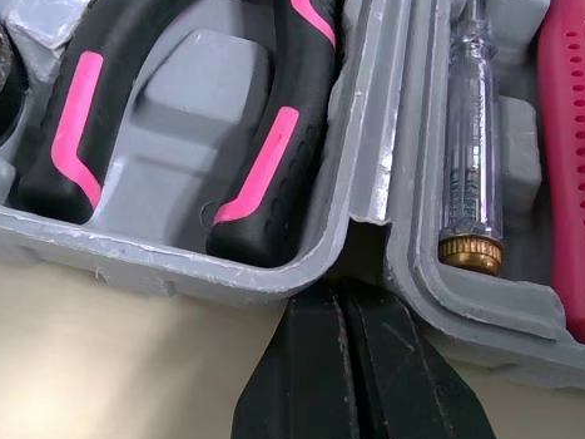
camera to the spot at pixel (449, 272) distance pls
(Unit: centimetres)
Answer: 7.8 cm or so.
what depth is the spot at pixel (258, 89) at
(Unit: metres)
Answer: Its depth is about 0.106 m.
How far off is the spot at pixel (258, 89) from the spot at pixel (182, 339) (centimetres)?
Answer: The distance is about 5.4 cm.
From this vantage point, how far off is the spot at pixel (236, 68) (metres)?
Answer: The depth is 0.107 m.
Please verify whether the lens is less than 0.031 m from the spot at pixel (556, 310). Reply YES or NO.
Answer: NO
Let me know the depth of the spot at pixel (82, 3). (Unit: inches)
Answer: I'd estimate 3.9 in.
